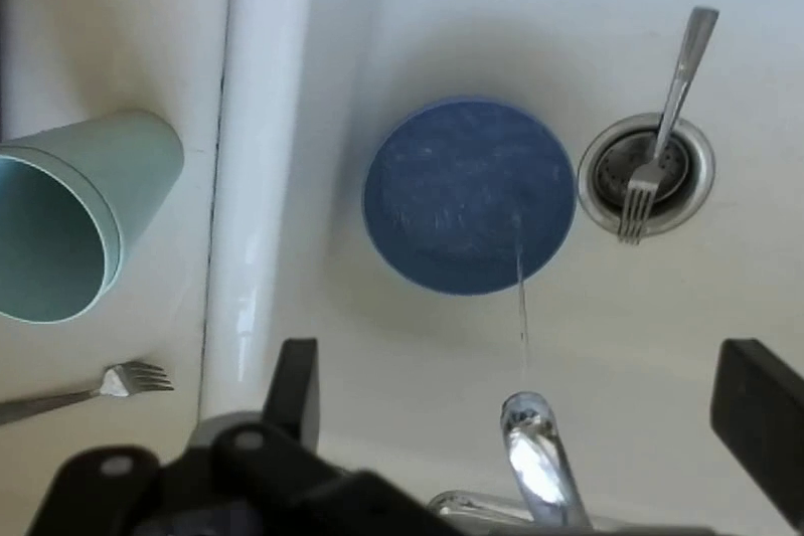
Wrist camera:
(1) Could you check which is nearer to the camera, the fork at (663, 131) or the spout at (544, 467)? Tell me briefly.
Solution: Depth-wise, of the fork at (663, 131) and the spout at (544, 467), the nearer is the spout.
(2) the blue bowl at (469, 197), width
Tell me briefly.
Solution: The physical width of the blue bowl at (469, 197) comes out to 169 millimeters.
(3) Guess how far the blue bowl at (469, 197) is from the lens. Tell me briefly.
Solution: From the viewpoint of this photo, the blue bowl at (469, 197) is 592 millimeters away.
